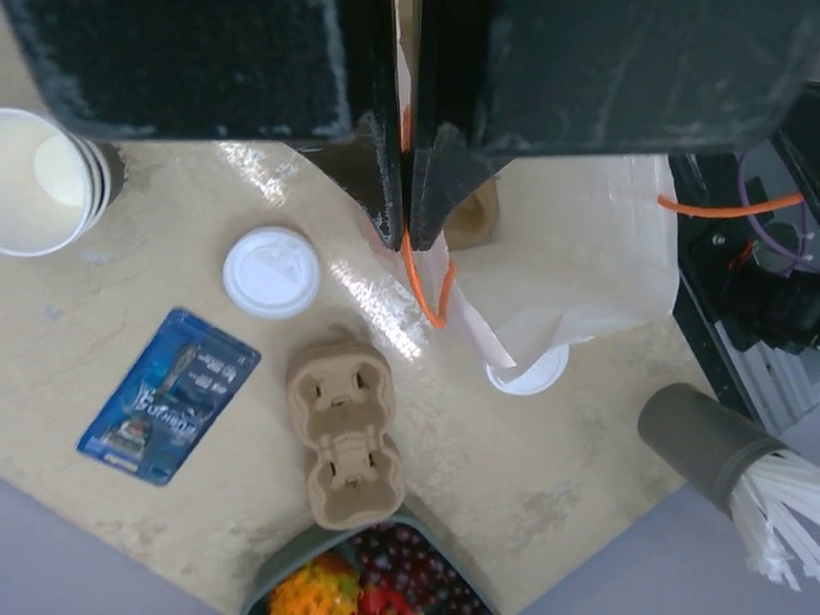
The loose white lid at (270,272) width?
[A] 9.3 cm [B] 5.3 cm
[A] 9.3 cm
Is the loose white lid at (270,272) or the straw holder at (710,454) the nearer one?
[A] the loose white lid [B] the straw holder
[A] the loose white lid
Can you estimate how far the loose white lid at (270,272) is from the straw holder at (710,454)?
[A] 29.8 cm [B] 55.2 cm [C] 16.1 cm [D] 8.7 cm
[B] 55.2 cm
